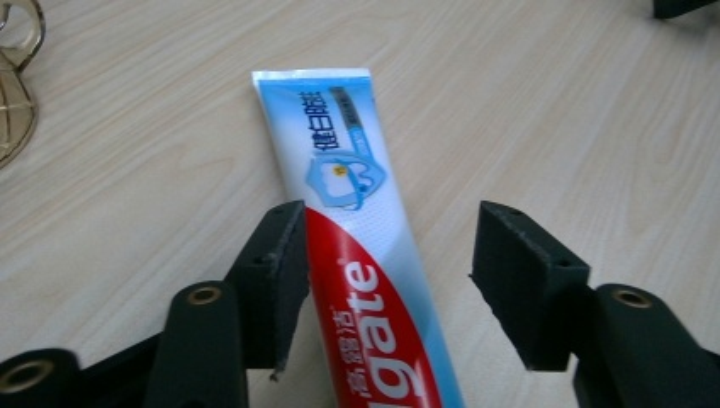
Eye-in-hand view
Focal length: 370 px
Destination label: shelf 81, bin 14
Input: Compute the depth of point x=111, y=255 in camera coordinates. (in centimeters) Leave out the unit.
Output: 14
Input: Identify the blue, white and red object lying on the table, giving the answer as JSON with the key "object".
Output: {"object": "toothpaste tube"}
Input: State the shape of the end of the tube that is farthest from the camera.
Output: It is flat and straight-edged.
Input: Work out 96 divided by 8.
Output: 12
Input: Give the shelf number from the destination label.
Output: Shelf 81
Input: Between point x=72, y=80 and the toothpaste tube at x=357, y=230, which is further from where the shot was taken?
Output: point x=72, y=80
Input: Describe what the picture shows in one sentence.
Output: A tube of Colgate toothpaste lies on a pale wood-grain surface between two black gripper fingers, with part of a see-through brownish object at the left edge.
